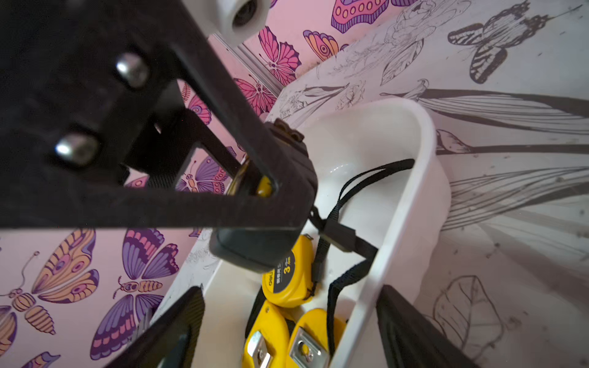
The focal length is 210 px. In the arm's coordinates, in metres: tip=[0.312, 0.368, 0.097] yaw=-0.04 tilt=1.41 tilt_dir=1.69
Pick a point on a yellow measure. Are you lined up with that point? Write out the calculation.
Yellow measure: at (287, 284)
Going straight down, the gripper lands at: (383, 343)
Offset right in the picture ≈ -0.061 m
Offset up in the picture ≈ 0.047 m
Picture right, in the arm's axes = (cos(yaw), sin(yaw)) = (cos(-0.04), sin(-0.04)) = (0.999, -0.040)
Picture up, in the arm's axes = (-sin(yaw), cos(yaw)) = (0.040, 0.999)
Move = offset right × picture right + offset up × picture up = -0.061 × (0.999, -0.040) + 0.047 × (0.040, 0.999) = (-0.059, 0.049) m
New position = tip + move = (0.312, 0.368) + (-0.059, 0.049) = (0.253, 0.417) m
Length of the move = √((-0.059)² + 0.049²) = 0.077 m
Lined up (within 0.02 m)? 0.077 ≥ 0.02, so no
